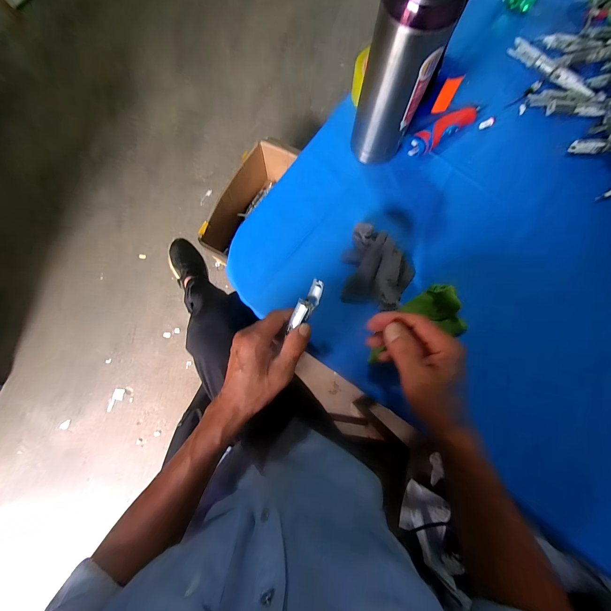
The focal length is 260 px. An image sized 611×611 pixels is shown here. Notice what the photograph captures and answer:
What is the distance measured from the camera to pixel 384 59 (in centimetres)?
30.1

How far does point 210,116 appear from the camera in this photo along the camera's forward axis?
1162mm

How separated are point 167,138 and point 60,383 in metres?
1.076

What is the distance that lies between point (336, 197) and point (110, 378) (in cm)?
106.3

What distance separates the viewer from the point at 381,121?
375mm

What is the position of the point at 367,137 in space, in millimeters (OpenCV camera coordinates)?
(94, -255, 401)

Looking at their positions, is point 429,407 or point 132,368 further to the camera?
point 132,368

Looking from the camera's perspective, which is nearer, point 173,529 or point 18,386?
point 173,529

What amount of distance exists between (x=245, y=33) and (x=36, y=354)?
162.9 cm

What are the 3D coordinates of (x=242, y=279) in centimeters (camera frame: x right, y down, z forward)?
(-9.7, -3.9, 40.8)

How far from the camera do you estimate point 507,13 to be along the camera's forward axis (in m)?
0.496

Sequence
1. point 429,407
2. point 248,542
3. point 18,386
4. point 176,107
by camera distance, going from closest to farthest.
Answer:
point 429,407 → point 248,542 → point 18,386 → point 176,107

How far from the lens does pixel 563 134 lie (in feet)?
1.467

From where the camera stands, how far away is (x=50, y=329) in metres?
1.061

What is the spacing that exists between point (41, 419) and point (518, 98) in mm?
1603

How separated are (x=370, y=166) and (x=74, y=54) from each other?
169.8 cm

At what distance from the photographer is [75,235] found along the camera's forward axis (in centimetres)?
110.4

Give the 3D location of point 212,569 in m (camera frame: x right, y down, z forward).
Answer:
(-0.084, 0.239, 0.239)

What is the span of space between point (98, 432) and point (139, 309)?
0.468 metres

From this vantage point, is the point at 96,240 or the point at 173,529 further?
the point at 96,240

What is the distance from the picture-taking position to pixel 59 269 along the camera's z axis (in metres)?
1.101

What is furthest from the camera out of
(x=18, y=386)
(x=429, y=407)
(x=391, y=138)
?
(x=18, y=386)

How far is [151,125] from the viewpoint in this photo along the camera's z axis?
1.158 metres
